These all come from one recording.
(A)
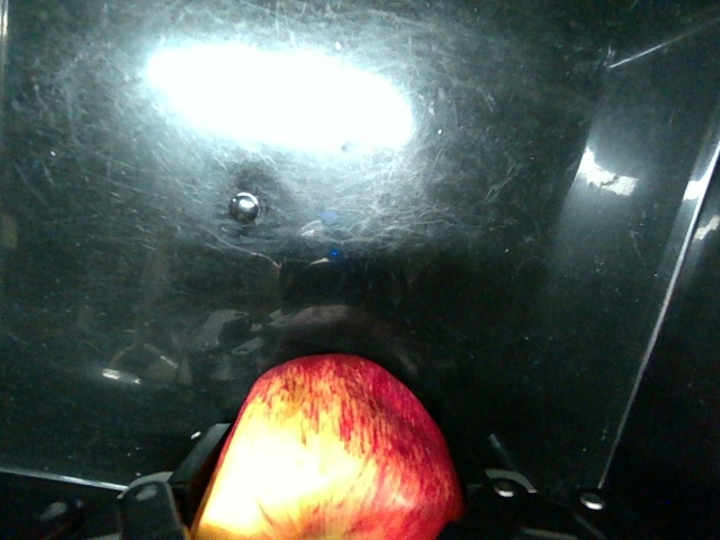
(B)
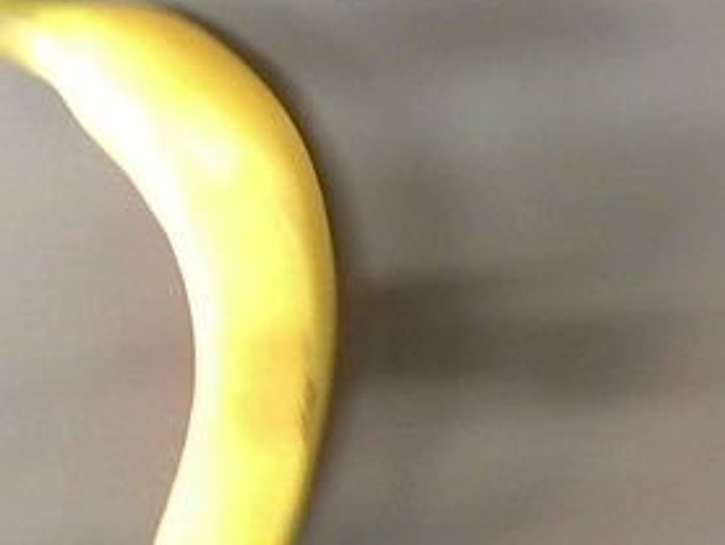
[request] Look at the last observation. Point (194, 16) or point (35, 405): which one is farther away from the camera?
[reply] Point (35, 405).
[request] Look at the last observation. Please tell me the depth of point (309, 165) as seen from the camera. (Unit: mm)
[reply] About 256 mm.
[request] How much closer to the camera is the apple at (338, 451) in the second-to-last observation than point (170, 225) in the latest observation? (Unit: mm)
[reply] 151 mm.
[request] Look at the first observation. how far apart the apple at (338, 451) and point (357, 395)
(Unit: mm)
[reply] About 20 mm.
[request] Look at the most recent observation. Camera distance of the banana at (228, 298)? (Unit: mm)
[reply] About 250 mm.
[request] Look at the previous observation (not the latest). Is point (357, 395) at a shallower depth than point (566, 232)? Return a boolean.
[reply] True
